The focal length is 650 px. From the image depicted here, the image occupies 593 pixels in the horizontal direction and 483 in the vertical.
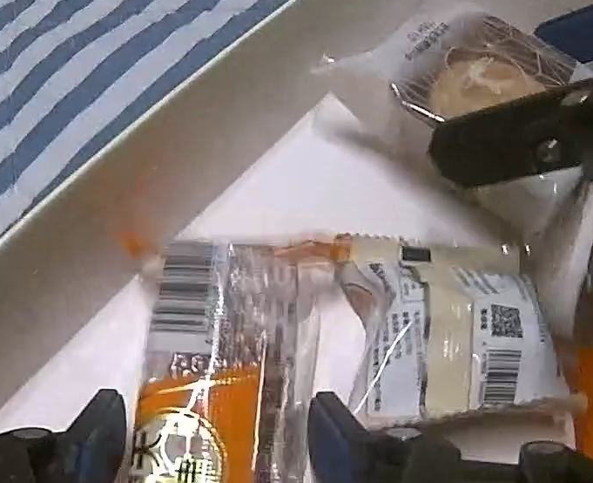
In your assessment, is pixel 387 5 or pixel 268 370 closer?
pixel 268 370

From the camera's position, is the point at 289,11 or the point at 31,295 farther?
the point at 289,11

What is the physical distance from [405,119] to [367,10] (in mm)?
59

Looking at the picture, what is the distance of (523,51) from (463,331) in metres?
0.107

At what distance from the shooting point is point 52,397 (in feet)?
0.538

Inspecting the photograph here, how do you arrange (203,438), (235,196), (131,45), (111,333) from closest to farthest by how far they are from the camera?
(203,438), (111,333), (235,196), (131,45)

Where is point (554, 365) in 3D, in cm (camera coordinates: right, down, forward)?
(6.6, 3.1, 15.5)

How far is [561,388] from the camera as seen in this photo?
0.152m

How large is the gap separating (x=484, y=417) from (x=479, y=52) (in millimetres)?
119

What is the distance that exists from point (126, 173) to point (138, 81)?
72mm

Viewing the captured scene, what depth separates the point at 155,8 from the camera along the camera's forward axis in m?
0.243

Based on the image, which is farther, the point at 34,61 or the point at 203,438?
the point at 34,61

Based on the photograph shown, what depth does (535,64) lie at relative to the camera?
205 mm

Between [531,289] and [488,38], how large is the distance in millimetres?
91

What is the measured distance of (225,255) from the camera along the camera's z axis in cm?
14.7

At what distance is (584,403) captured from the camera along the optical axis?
0.152 metres

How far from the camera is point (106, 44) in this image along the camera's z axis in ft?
0.754

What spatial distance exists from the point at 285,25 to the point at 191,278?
92 mm

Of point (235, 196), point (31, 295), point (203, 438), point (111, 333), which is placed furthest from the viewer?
point (235, 196)

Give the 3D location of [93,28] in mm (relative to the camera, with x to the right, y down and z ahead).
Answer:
(-77, -83, 234)

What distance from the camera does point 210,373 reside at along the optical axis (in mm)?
134

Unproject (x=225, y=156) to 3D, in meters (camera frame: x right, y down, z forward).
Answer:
(-0.021, -0.026, 0.195)

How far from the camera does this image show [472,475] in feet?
0.305
